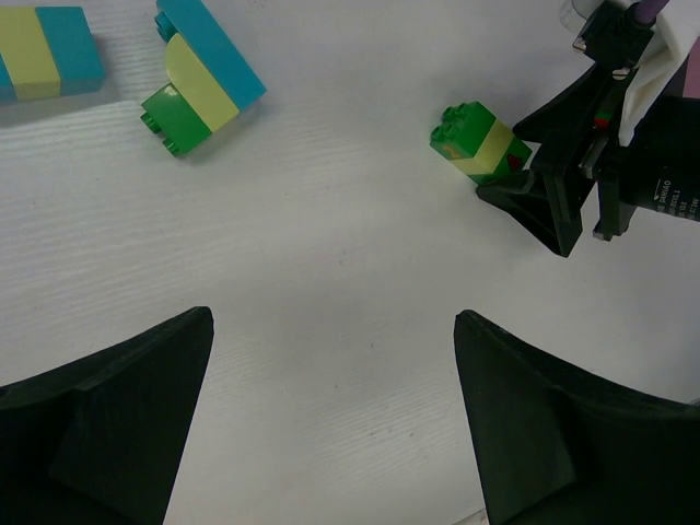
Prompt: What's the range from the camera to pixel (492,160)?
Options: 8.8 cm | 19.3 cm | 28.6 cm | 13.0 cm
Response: 28.6 cm

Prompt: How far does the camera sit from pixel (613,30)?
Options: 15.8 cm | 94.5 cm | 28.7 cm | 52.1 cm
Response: 15.8 cm

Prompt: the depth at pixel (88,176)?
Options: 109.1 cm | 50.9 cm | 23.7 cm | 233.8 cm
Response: 23.7 cm

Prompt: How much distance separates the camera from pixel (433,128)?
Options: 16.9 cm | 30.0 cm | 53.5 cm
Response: 30.0 cm

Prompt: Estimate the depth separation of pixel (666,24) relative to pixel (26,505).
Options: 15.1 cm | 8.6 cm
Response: 8.6 cm

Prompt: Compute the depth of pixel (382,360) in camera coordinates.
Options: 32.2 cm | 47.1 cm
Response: 32.2 cm

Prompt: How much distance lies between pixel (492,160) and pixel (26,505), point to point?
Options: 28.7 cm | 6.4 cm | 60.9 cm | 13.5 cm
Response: 28.7 cm

